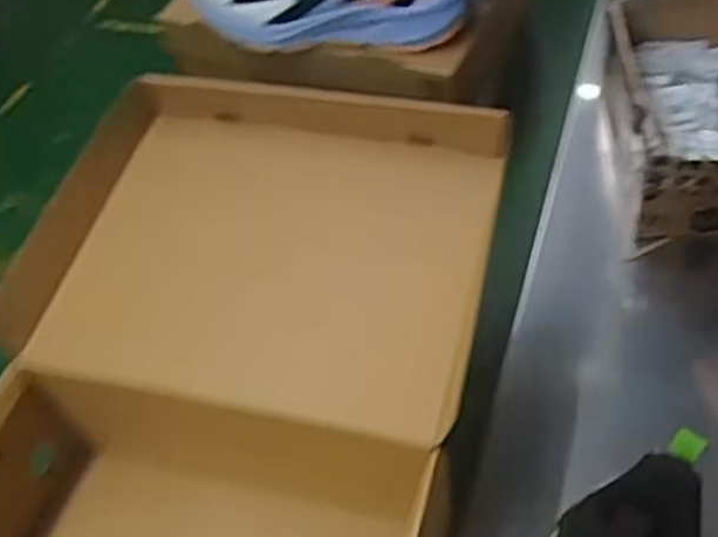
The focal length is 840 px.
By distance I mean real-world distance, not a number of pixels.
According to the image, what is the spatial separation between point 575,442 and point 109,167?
1.525 ft

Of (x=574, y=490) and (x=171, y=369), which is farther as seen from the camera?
(x=574, y=490)

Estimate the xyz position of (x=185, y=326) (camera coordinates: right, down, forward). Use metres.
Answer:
(-0.124, 0.042, 0.618)

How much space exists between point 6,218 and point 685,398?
25.95 inches

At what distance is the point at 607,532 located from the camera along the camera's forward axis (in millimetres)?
432

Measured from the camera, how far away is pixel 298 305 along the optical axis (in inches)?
24.70

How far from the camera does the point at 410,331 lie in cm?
62.2

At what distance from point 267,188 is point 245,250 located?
0.163 feet

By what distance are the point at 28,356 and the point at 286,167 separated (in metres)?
0.223

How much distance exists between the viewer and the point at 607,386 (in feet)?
2.495

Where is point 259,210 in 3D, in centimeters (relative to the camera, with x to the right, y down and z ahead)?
(-7.4, -4.4, 63.2)

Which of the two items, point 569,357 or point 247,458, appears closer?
point 247,458

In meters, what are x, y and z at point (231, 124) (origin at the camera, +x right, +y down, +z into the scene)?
(-0.099, -0.113, 0.662)

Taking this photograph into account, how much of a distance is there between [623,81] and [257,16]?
1.116ft

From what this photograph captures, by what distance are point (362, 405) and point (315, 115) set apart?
22.2 centimetres

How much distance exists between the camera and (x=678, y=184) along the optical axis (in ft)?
2.133

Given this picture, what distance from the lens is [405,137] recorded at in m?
0.643

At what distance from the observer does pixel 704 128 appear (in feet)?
2.425

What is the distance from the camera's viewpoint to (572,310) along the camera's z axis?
76.7 centimetres

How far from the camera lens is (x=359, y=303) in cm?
62.9

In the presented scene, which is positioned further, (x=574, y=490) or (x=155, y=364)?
(x=574, y=490)
